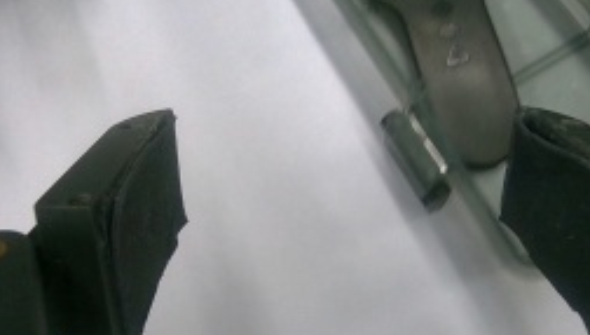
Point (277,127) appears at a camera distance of 178 mm.
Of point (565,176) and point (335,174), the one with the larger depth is point (335,174).
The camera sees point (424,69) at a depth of 164 mm.
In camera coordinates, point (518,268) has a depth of 149 mm.
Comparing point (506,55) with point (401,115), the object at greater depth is point (506,55).
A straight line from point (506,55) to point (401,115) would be 54 mm long.
